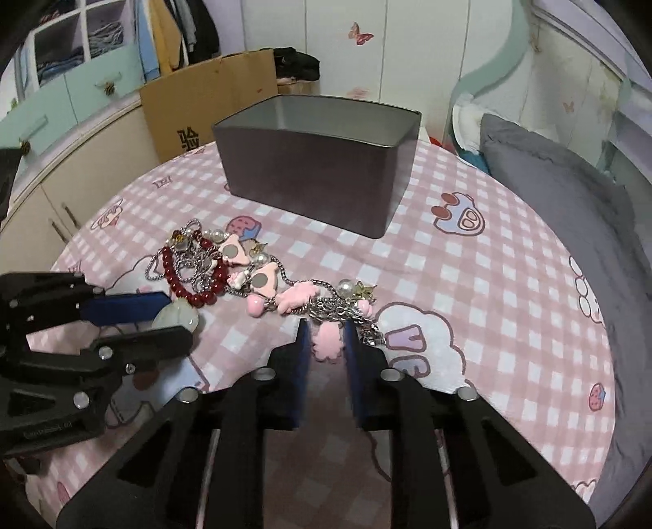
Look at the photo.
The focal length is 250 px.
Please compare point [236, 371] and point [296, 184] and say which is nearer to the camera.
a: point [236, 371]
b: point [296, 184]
a
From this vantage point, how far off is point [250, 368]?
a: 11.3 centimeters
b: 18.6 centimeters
a
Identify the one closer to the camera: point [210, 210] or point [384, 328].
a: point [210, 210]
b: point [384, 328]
b
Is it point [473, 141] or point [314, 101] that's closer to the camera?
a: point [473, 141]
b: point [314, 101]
b
